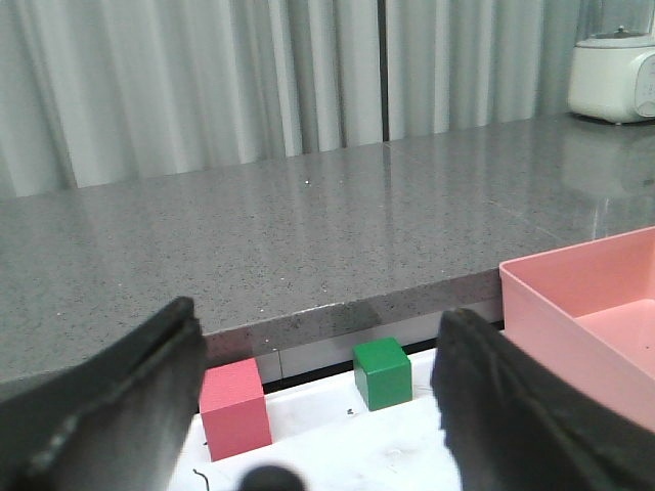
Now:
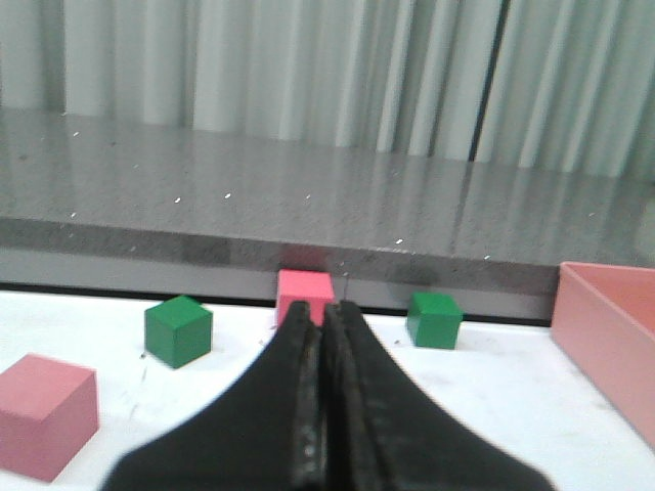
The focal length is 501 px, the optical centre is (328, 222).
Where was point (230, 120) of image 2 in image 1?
[117, 166]
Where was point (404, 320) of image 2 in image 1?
[352, 376]
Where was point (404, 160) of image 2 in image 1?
[318, 161]
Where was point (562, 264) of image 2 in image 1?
[500, 266]
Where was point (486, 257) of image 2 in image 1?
[421, 281]
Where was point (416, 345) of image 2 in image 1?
[370, 409]
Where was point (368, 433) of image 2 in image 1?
on the gripper
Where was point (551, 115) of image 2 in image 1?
[452, 73]
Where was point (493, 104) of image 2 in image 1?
[393, 77]
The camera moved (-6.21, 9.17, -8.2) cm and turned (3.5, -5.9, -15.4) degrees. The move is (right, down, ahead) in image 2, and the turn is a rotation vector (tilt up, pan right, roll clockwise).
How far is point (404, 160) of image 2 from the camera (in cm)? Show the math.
In image 1: (318, 161)
Lens distortion: small
Without the rotation = (318, 161) rotated by (-3.5, 5.9, 15.4) degrees = (381, 198)
Parallax in y = 198 - 160 = 38 px
Pixels from centre = 198 - 222 = -24 px
Depth = (focal length × move down - pixels from centre × move ahead) / parallax = (501 × 9.17 - (-24) × (-8.2)) / 38 = (4594.17 - 196.8) / 38 = 4397.37 / 38 = 115.7 cm
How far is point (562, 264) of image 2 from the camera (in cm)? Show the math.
In image 1: (500, 266)
Lens distortion: small
Without the rotation = (500, 266) rotated by (-3.5, 5.9, 15.4) degrees = (538, 353)
Parallax in y = 353 - 264 = 89 px
Pixels from centre = 353 - 222 = 131 px
Depth = (focal length × move down - pixels from centre × move ahead) / parallax = (501 × 9.17 - 131 × (-8.2)) / 89 = (4594.17 - (-1074.2)) / 89 = 5668.37 / 89 = 63.7 cm
